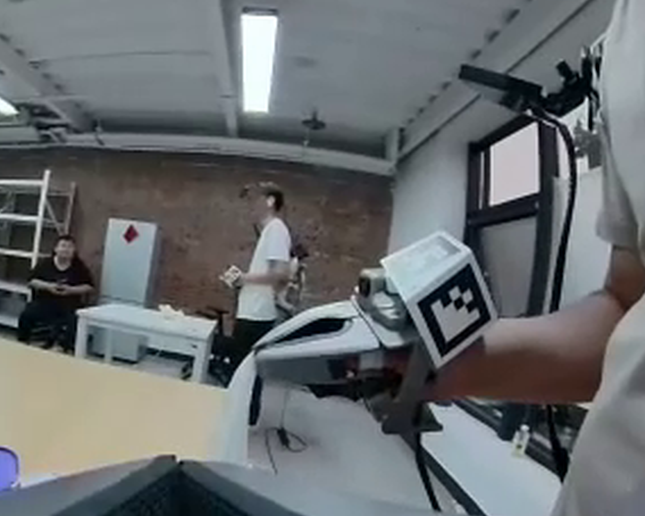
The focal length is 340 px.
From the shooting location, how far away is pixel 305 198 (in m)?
4.38

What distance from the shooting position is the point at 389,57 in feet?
9.18

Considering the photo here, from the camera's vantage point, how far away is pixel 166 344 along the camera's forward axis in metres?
3.79

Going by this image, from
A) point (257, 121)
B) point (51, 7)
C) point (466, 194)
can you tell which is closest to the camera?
point (51, 7)

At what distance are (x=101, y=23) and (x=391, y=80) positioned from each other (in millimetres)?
2501

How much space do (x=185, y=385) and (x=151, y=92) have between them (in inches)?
137.64

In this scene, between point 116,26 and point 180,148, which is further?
point 180,148

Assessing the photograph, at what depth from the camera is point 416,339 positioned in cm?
26.5

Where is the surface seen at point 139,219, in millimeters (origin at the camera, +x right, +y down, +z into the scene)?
(-2256, -548, 3931)

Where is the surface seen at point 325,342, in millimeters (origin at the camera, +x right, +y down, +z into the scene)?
(5, 66, 279)

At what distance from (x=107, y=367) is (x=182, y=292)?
323.1 cm

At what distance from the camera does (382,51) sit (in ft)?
8.87

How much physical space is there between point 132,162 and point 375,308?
459.0 centimetres

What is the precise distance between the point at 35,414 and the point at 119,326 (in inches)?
53.91

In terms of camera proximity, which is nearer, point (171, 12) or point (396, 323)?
point (396, 323)

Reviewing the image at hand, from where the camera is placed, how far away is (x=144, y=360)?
11.058 ft

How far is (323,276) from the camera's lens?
434.4 cm

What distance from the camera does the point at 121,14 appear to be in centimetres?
206.4

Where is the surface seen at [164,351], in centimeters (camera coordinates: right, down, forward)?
(-189.0, 116.5, 382.8)

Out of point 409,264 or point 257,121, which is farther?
point 257,121

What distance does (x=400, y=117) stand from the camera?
3794 millimetres

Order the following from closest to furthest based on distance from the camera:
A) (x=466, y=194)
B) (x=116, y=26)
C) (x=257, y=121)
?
1. (x=116, y=26)
2. (x=466, y=194)
3. (x=257, y=121)

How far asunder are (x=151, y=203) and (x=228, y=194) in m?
1.01
